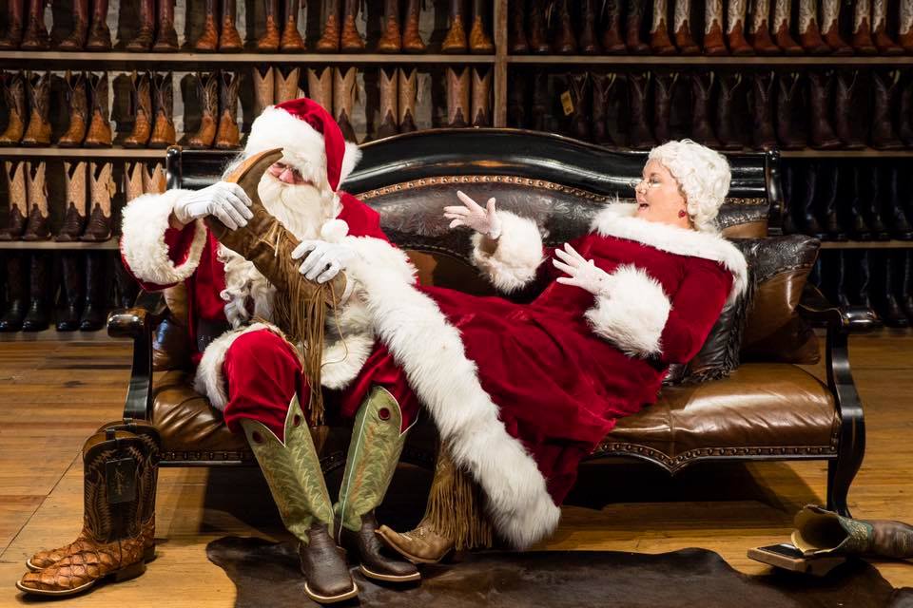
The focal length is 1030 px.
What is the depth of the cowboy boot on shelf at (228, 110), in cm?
471.1
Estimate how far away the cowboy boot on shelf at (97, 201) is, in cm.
473.4
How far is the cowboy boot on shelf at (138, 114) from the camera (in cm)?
469.9
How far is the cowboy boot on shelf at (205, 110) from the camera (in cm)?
469.1
